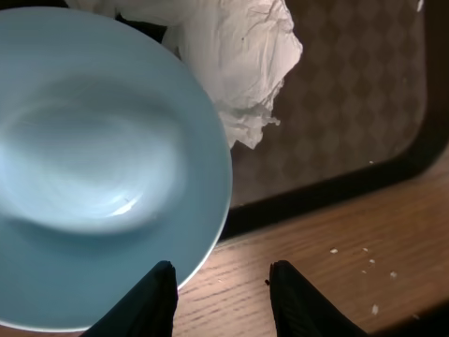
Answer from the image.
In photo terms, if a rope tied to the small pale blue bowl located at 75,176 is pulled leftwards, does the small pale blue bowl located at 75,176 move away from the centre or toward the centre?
away from the centre
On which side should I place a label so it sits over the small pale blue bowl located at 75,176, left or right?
left
